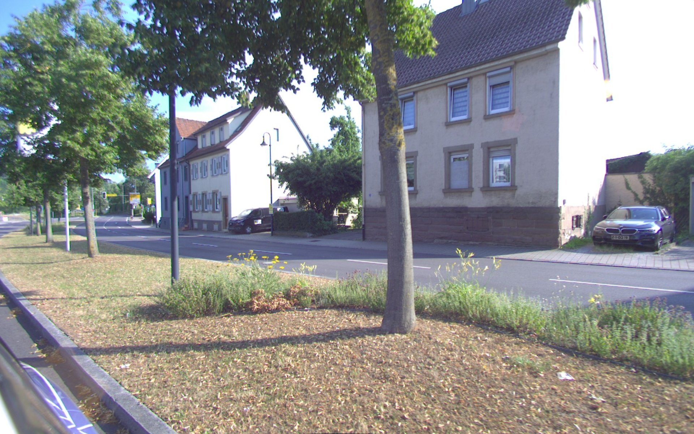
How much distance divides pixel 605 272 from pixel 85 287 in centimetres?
1209

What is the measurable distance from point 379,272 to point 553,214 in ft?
25.2

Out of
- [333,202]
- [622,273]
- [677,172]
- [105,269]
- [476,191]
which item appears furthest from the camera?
[333,202]

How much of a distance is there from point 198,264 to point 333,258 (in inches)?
186

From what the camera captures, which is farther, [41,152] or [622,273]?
[41,152]

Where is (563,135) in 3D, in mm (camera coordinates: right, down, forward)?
(8057, -2848, 13086)

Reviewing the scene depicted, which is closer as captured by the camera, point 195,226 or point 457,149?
point 457,149

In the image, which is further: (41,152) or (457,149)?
(457,149)

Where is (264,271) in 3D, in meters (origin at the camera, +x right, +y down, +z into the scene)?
(-1.90, 1.32, 8.90)

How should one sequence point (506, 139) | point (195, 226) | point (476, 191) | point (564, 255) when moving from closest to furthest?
1. point (564, 255)
2. point (506, 139)
3. point (476, 191)
4. point (195, 226)

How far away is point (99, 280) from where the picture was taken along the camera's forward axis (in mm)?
8275

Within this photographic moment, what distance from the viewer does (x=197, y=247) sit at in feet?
61.4

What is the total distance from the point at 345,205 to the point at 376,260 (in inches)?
654

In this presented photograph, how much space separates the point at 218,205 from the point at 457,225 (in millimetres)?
22122

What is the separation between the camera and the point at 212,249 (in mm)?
17243

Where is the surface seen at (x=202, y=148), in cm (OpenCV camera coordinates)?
(-1364, -643, 3541)

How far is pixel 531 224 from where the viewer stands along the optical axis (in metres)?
13.4

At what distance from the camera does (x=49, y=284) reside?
26.5 ft

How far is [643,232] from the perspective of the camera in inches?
463

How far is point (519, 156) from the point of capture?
13.6 meters

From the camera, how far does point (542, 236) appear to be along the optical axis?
13.1 m

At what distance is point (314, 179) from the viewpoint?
23063 mm

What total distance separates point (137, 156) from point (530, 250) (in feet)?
47.8
